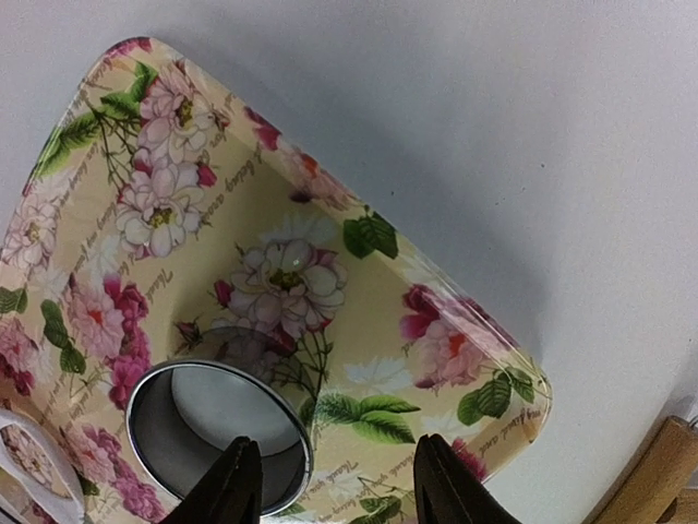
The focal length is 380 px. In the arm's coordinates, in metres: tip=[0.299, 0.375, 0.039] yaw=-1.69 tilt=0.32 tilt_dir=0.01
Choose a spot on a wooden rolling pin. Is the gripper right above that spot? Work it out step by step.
Wooden rolling pin: pixel (626, 504)
Where the gripper would land: (351, 389)
Error right in the picture: about 0.142 m
Error up in the picture: about -0.078 m
Picture right, in the arm's axes = (cos(yaw), sin(yaw)) = (cos(-1.69), sin(-1.69)) = (-0.119, -0.993)
Picture up, in the arm's axes = (-sin(yaw), cos(yaw)) = (0.993, -0.119)
Move = error right * picture right + error up * picture up = 0.142 * (-0.119, -0.993) + (-0.078) * (0.993, -0.119) = (-0.094, -0.132) m
Target = tip + move = (0.299, 0.375) + (-0.094, -0.132) = (0.205, 0.243) m
Length of the move = sqrt((-0.094)^2 + (-0.132)^2) = 0.162 m
Lined up (within 0.02 m)? 0.162 >= 0.02, so no
